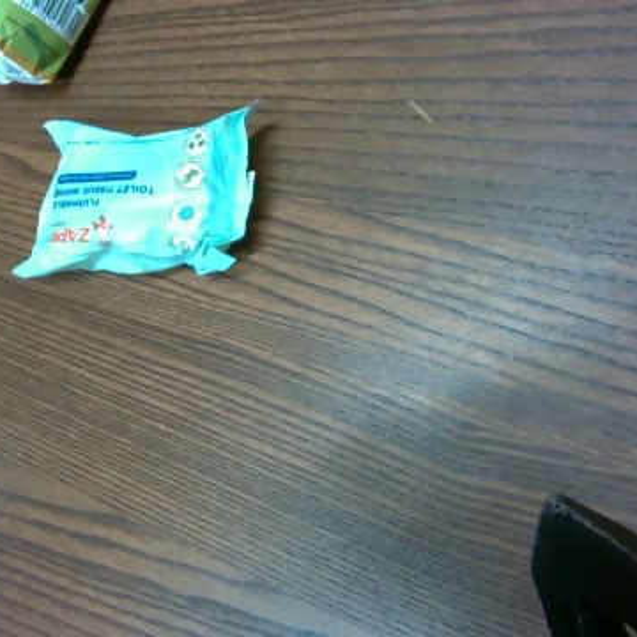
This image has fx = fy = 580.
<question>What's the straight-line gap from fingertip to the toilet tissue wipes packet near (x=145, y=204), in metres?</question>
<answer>~0.185 meters</answer>
